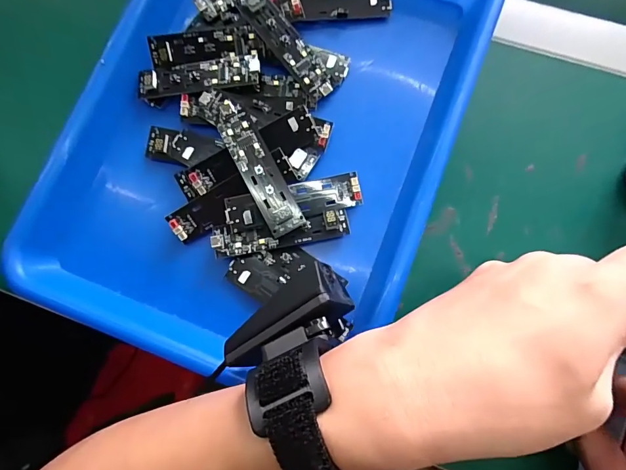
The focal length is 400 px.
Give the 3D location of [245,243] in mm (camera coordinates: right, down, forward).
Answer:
(-45, 5, 264)

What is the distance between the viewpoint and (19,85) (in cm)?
39.9

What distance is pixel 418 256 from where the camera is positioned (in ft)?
0.88

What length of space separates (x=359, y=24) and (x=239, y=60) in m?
0.10

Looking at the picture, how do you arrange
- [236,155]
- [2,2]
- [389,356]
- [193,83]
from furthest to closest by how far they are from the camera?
[2,2] > [193,83] > [236,155] > [389,356]

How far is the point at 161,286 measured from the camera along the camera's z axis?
0.908ft

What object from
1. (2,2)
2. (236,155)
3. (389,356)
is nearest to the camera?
(389,356)

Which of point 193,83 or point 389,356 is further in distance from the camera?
point 193,83

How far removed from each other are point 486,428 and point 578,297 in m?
0.06

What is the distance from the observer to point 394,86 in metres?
0.29

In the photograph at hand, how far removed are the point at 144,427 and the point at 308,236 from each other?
14.3 centimetres

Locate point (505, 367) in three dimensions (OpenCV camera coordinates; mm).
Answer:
(68, 47, 139)

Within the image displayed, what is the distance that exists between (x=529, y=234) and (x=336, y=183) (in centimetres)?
13.6

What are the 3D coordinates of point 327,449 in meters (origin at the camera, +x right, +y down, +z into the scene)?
(0.005, 0.078, 0.144)

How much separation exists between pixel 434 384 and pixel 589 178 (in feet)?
0.71

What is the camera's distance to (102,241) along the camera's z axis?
27.7 centimetres

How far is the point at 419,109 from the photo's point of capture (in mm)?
284

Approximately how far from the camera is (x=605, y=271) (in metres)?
0.16

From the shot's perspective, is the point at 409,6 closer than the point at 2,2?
Yes

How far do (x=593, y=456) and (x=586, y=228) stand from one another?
14.0cm

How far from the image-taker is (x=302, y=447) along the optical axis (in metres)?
0.14

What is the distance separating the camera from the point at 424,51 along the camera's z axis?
0.965 feet
